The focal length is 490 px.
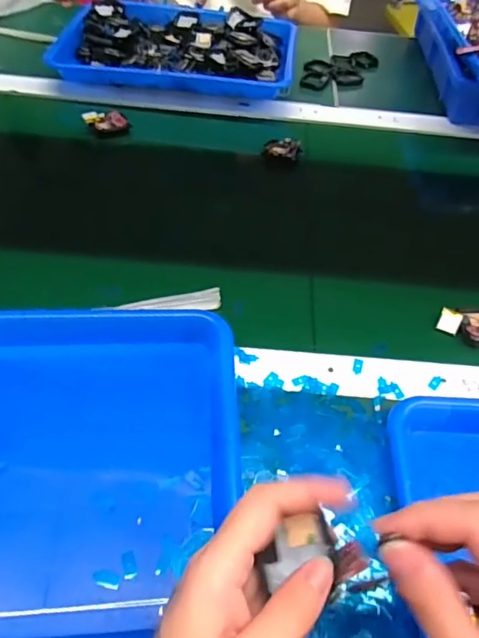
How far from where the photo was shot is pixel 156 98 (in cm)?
67.3

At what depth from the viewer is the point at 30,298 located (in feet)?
1.60

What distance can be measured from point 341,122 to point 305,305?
35.3cm

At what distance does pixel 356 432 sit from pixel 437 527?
0.18m

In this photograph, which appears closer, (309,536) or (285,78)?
(309,536)

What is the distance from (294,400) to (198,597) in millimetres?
211

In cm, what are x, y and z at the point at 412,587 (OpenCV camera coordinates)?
(7.3, 11.4, 20.0)

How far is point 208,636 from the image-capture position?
0.20 m

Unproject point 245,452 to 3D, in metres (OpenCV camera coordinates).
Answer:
(0.005, 0.102, 0.370)

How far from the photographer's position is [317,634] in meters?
0.29

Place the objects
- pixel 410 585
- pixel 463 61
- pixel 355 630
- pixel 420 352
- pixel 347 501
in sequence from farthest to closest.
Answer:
pixel 463 61 → pixel 420 352 → pixel 355 630 → pixel 347 501 → pixel 410 585

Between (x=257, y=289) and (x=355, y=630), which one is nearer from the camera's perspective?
(x=355, y=630)

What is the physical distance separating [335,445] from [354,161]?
498mm

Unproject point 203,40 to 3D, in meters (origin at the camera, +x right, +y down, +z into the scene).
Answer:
(-0.053, -0.414, 0.764)

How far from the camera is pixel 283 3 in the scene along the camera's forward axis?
2.691 ft

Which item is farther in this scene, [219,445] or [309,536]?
[219,445]

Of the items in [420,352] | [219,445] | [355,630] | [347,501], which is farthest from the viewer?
[420,352]

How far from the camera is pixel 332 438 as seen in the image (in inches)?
14.85

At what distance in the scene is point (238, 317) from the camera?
0.45 metres

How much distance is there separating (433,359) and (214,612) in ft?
1.03

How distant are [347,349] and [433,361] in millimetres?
80

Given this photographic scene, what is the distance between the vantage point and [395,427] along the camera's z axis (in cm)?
35.4

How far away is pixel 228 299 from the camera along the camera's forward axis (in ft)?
1.53
